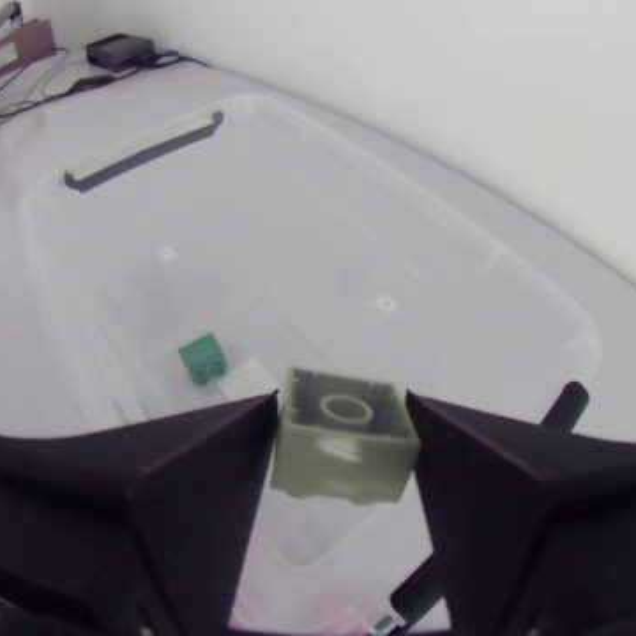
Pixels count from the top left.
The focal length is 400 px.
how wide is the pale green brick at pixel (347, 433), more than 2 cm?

yep

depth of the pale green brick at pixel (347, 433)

about 9.8 cm

